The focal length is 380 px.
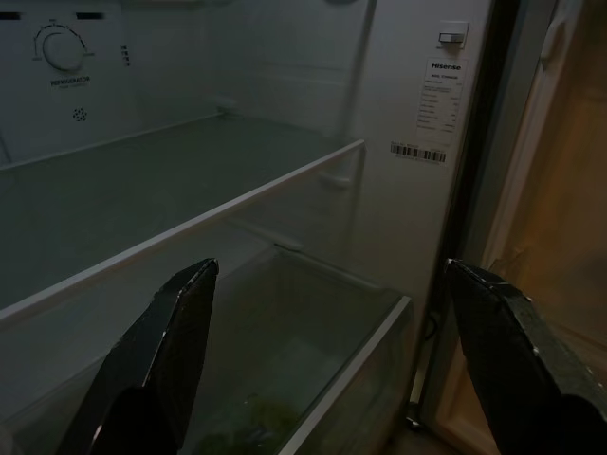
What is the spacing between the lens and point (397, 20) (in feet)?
1.410

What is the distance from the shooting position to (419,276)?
54.3 centimetres

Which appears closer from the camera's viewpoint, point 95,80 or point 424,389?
point 95,80

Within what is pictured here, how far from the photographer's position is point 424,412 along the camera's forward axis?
0.646 m

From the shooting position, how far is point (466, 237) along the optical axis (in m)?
0.487

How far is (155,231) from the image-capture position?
0.936ft

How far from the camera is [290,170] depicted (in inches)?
16.05

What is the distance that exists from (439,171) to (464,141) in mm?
46

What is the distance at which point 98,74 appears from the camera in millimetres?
465

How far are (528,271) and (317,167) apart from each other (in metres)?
0.286

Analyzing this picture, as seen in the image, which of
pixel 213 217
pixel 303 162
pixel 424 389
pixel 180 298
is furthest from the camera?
pixel 424 389

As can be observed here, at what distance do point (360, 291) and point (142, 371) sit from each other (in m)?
0.548

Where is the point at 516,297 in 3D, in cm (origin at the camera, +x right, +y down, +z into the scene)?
(4.6, 1.6, 8.2)

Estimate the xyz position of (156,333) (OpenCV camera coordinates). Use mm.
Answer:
(-29, 21, 73)

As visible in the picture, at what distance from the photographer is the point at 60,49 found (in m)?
0.424

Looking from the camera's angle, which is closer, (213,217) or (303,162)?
(213,217)

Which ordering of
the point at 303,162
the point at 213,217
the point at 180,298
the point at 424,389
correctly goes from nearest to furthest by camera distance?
the point at 180,298, the point at 213,217, the point at 303,162, the point at 424,389

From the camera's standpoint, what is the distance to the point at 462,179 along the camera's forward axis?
46.8 centimetres

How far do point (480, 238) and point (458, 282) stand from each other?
40.6cm

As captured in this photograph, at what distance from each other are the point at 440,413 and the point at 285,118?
0.545 m

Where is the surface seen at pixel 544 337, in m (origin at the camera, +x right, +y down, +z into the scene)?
(0.047, 0.022, 0.072)

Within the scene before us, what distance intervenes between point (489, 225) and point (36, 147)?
21.25 inches
